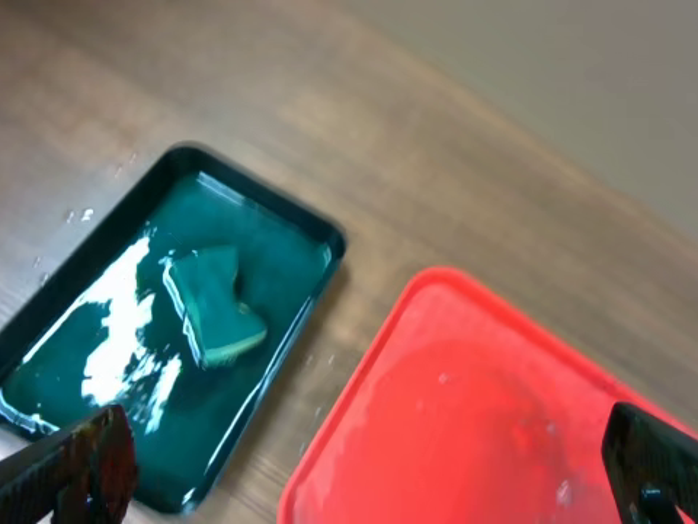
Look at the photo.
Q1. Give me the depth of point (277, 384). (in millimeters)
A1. 411 millimeters

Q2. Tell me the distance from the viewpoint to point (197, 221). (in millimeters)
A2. 451 millimeters

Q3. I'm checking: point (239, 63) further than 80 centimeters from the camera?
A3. nope

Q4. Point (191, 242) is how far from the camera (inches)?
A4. 17.4 inches

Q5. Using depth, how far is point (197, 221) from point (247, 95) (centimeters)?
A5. 17.1 centimeters

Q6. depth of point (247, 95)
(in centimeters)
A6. 53.2 centimeters

